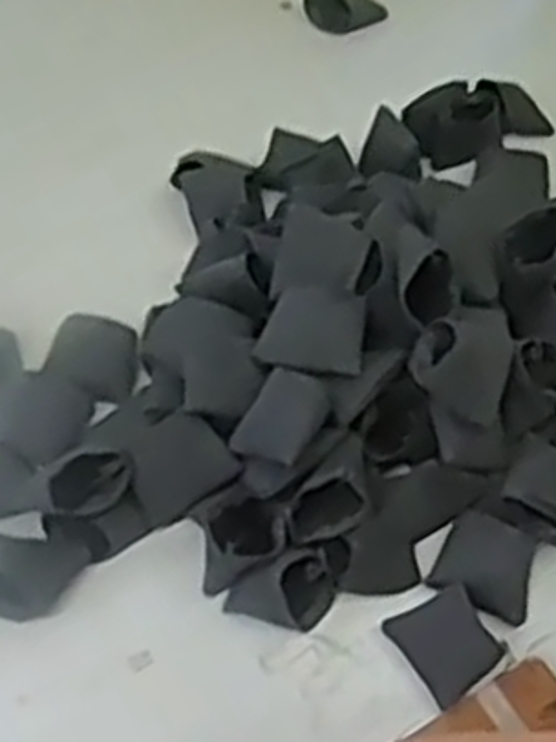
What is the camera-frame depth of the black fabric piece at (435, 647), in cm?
47.9
